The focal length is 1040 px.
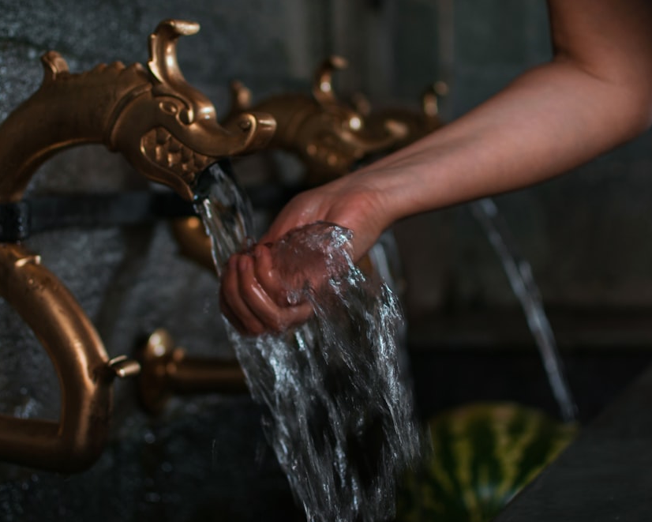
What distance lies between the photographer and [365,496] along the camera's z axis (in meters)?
1.17

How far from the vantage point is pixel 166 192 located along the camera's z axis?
5.16 ft

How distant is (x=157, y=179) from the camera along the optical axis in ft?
3.30

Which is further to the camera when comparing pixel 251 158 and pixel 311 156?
pixel 251 158

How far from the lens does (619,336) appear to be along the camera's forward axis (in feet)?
10.3

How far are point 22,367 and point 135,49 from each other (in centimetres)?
52

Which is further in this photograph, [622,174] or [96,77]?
[622,174]

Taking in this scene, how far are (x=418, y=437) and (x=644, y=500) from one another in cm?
23

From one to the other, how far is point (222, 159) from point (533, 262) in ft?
9.83

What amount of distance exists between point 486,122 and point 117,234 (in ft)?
2.18

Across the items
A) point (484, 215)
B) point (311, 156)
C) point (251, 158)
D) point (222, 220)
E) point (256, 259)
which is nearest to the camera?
point (256, 259)

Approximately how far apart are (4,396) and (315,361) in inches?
17.0

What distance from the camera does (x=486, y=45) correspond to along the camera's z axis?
12.5ft

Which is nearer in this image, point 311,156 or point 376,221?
point 376,221

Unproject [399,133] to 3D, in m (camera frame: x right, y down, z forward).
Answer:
(0.11, -0.19, 1.53)

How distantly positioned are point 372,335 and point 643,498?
0.32 metres

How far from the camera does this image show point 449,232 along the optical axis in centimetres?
389

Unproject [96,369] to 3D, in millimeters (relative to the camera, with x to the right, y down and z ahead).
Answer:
(-233, 111, 1050)

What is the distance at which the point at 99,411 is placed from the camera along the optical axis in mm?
1049

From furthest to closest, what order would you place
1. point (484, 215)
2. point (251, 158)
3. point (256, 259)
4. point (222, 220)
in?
point (484, 215) → point (251, 158) → point (222, 220) → point (256, 259)

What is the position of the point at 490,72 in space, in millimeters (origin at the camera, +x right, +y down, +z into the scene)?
(600, -687, 3791)

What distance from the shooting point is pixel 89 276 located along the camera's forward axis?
1.47m

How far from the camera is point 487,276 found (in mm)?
3909
